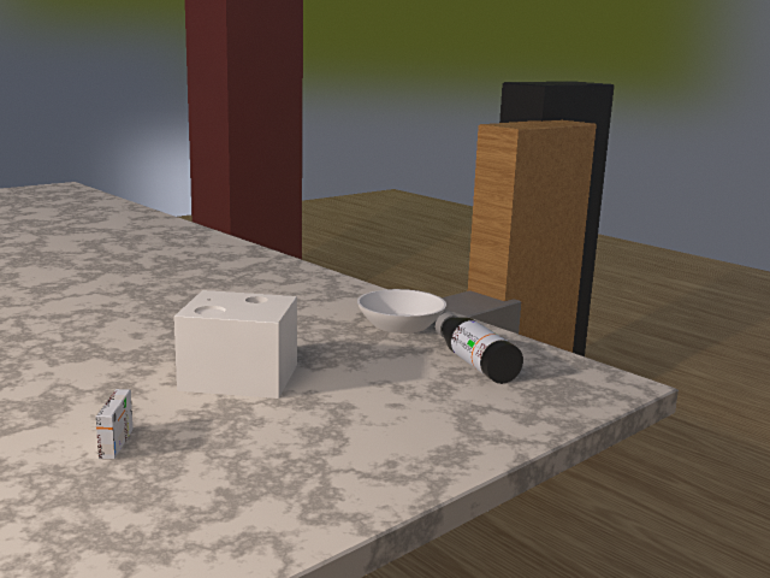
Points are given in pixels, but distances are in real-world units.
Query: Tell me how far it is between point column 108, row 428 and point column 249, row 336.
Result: 0.171m.
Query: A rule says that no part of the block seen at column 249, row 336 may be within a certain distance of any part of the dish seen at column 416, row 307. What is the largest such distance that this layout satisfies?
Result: 0.135m.
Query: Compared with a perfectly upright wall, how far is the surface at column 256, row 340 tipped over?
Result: 0°.
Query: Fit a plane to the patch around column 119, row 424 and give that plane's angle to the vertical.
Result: 0°.
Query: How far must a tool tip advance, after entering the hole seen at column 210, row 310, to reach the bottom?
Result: 0.003m.
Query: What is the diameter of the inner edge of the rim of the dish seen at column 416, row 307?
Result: 0.107m.
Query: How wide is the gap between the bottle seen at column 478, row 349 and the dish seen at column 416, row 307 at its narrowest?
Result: 0.020m.
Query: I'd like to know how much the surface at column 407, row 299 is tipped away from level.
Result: 56°.
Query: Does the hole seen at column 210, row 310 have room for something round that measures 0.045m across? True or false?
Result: False.
